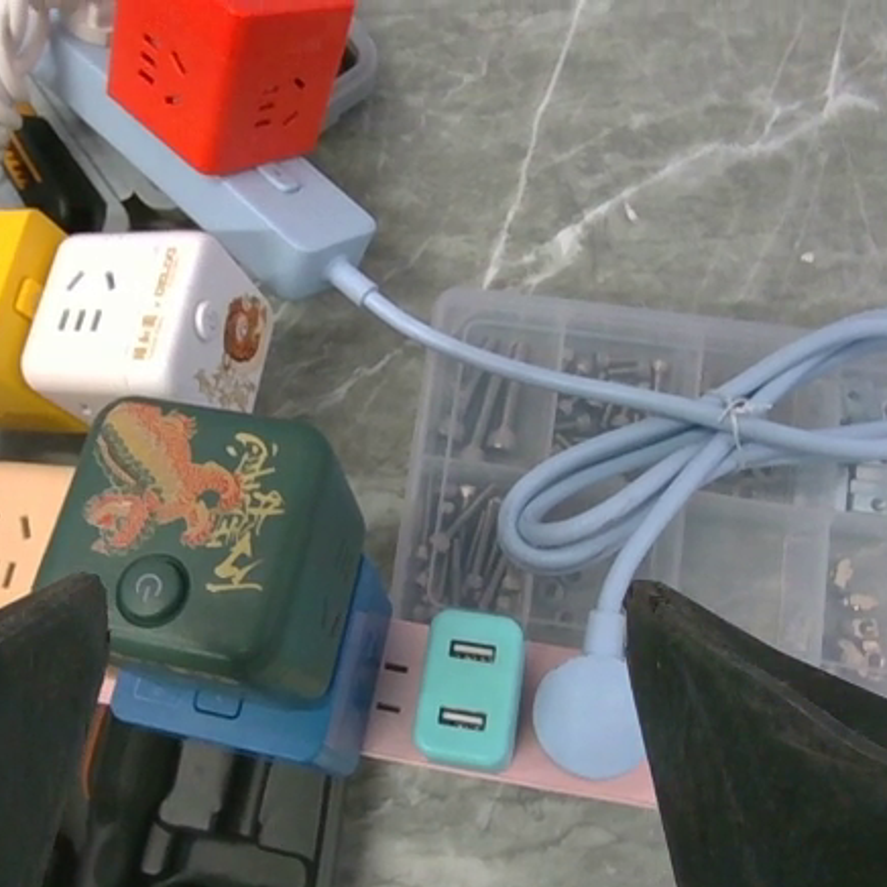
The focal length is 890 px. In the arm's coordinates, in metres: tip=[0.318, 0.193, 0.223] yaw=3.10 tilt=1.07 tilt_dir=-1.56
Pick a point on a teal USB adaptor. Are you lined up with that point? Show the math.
Teal USB adaptor: at (477, 649)
Where the gripper would land if it went straight down: (430, 634)
Gap right in the image ≈ 0.019 m
Gap up in the image ≈ -0.008 m
Image right, in the arm's axes = (cos(yaw), sin(yaw)) = (cos(3.10), sin(3.10)) = (-0.999, 0.042)
Image up, in the arm's axes = (-sin(yaw), cos(yaw)) = (-0.042, -0.999)
Move = gap right × image right + gap up × image up = 0.019 × (-0.999, 0.042) + (-0.008) × (-0.042, -0.999) = (-0.019, 0.009) m
New position = tip + move = (0.318, 0.193) + (-0.019, 0.009) = (0.299, 0.202) m
Distance to move = √((-0.019)² + 0.009²) = 0.021 m
Lined up (within 0.02 m)? 0.021 ≥ 0.02, so no
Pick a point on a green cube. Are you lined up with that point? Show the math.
Green cube: at (214, 523)
Where the gripper would land if it went straight down: (430, 634)
Gap right in the image ≈ -0.037 m
Gap up in the image ≈ 0.017 m
Image right, in the arm's axes = (cos(yaw), sin(yaw)) = (cos(3.10), sin(3.10)) = (-0.999, 0.042)
Image up, in the arm's axes = (-sin(yaw), cos(yaw)) = (-0.042, -0.999)
Move = gap right × image right + gap up × image up = -0.037 × (-0.999, 0.042) + 0.017 × (-0.042, -0.999) = (0.036, -0.019) m
New position = tip + move = (0.318, 0.193) + (0.036, -0.019) = (0.354, 0.174) m
Distance to move = √(0.036² + (-0.019)²) = 0.041 m
Lined up (within 0.02 m)? 0.041 ≥ 0.02, so no
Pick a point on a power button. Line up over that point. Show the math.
Power button: at (153, 580)
Where the gripper would land if it went straight down: (430, 634)
Gap right in the image ≈ -0.048 m
Gap up in the image ≈ 0.006 m
Image right, in the arm's axes = (cos(yaw), sin(yaw)) = (cos(3.10), sin(3.10)) = (-0.999, 0.042)
Image up, in the arm's axes = (-sin(yaw), cos(yaw)) = (-0.042, -0.999)
Move = gap right × image right + gap up × image up = -0.048 × (-0.999, 0.042) + 0.006 × (-0.042, -0.999) = (0.048, -0.008) m
New position = tip + move = (0.318, 0.193) + (0.048, -0.008) = (0.366, 0.185) m
Distance to move = √(0.048² + (-0.008)²) = 0.049 m
Lined up before moving (within 0.02 m)? 0.049 ≥ 0.02, so no
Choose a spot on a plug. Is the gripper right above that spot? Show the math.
Plug: at (153, 310)
Where the gripper would land if it went straight down: (430, 634)
Gap right in the image ≈ -0.077 m
Gap up in the image ≈ 0.094 m
Image right, in the arm's axes = (cos(yaw), sin(yaw)) = (cos(3.10), sin(3.10)) = (-0.999, 0.042)
Image up, in the arm's axes = (-sin(yaw), cos(yaw)) = (-0.042, -0.999)
Move = gap right × image right + gap up × image up = -0.077 × (-0.999, 0.042) + 0.094 × (-0.042, -0.999) = (0.073, -0.097) m
New position = tip + move = (0.318, 0.193) + (0.073, -0.097) = (0.391, 0.096) m
Distance to move = √(0.073² + (-0.097)²) = 0.121 m
Lined up (within 0.02 m)? 0.121 ≥ 0.02, so no
